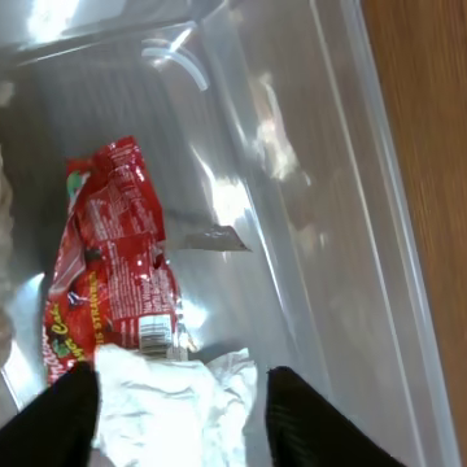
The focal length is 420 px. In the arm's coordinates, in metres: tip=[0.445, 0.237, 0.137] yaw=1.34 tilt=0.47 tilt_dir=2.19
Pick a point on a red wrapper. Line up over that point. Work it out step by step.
Red wrapper: pixel (113, 260)
Where the gripper would land: (106, 279)
Error right in the picture ≈ 0.004 m
Error up in the picture ≈ 0.010 m
Picture right, in the arm's axes = (cos(yaw), sin(yaw)) = (cos(1.34), sin(1.34)) = (0.229, 0.973)
Picture up, in the arm's axes = (-sin(yaw), cos(yaw)) = (-0.973, 0.229)
Move = error right × picture right + error up × picture up = 0.004 × (0.229, 0.973) + 0.010 × (-0.973, 0.229) = (-0.009, 0.006) m
Target = tip + move = (0.445, 0.237) + (-0.009, 0.006) = (0.436, 0.243) m
Length of the move = √((-0.009)² + 0.006²) = 0.011 m
Lined up before moving (within 0.02 m)? 0.011 < 0.02, so yes
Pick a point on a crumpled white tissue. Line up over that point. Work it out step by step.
Crumpled white tissue: pixel (171, 397)
Where the gripper would land: (106, 279)
Error right in the picture ≈ 0.029 m
Error up in the picture ≈ -0.057 m
Picture right, in the arm's axes = (cos(yaw), sin(yaw)) = (cos(1.34), sin(1.34)) = (0.229, 0.973)
Picture up, in the arm's axes = (-sin(yaw), cos(yaw)) = (-0.973, 0.229)
Move = error right × picture right + error up × picture up = 0.029 × (0.229, 0.973) + (-0.057) × (-0.973, 0.229) = (0.062, 0.015) m
Target = tip + move = (0.445, 0.237) + (0.062, 0.015) = (0.507, 0.252) m
Length of the move = √(0.062² + 0.015²) = 0.064 m
Lined up before moving (within 0.02 m)? 0.064 ≥ 0.02, so no
